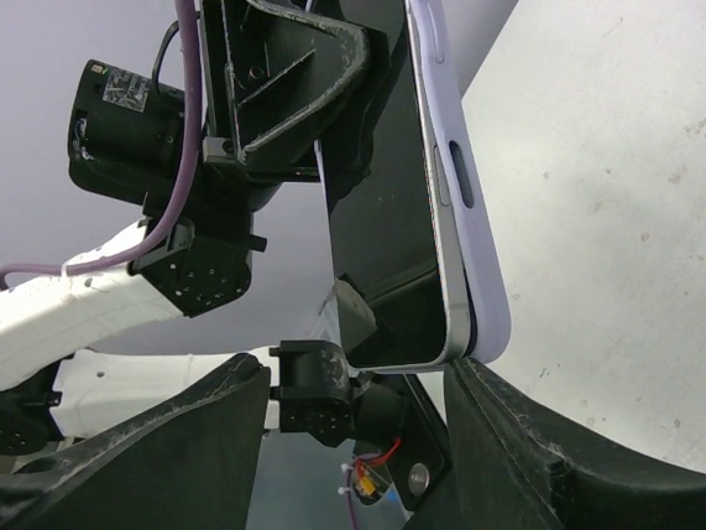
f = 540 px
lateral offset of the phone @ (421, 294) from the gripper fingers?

0.019 m right

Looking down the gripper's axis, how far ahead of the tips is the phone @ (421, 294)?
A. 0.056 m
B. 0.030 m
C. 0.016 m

C

